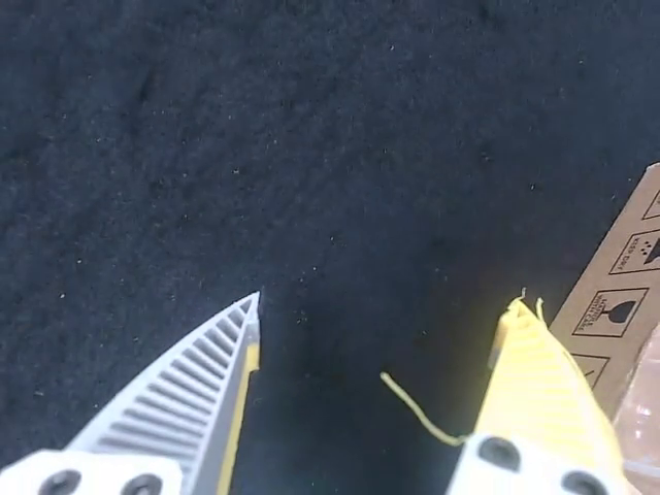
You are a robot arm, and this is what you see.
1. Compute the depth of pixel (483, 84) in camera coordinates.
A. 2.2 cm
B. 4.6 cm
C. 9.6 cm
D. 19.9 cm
D. 19.9 cm
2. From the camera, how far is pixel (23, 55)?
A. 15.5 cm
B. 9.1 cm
A. 15.5 cm
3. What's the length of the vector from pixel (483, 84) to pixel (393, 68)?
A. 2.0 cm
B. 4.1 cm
B. 4.1 cm
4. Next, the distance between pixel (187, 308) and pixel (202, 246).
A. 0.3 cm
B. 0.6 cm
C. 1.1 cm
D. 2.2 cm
D. 2.2 cm
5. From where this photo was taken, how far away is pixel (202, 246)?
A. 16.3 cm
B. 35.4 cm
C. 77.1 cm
A. 16.3 cm
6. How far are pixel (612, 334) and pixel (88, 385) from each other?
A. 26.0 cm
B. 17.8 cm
B. 17.8 cm
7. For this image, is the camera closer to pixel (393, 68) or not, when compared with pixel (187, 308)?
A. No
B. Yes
A. No
